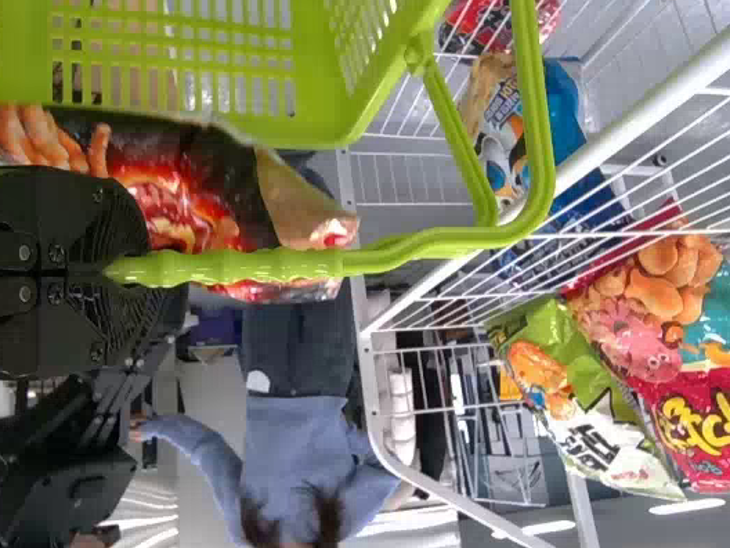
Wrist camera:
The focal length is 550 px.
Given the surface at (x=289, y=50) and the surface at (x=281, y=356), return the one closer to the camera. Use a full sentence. Between the surface at (x=281, y=356) and the surface at (x=289, y=50), the nearer to the camera turns out to be the surface at (x=289, y=50).
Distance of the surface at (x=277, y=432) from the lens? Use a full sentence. From the lens, the surface at (x=277, y=432) is about 130.8 centimeters away.
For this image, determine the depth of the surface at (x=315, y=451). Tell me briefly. The camera depth at the surface at (x=315, y=451) is 131.5 centimeters.
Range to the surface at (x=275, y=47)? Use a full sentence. From where the picture was taken, the surface at (x=275, y=47) is about 37.1 centimeters away.
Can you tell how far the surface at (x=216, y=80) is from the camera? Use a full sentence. From the viewpoint of this photo, the surface at (x=216, y=80) is 36.3 centimeters away.
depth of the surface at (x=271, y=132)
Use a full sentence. The estimated depth of the surface at (x=271, y=132) from the camera is 35.7 centimeters.
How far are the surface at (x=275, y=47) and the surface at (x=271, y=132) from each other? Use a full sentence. The Euclidean distance from the surface at (x=275, y=47) to the surface at (x=271, y=132) measures 6.4 centimeters.
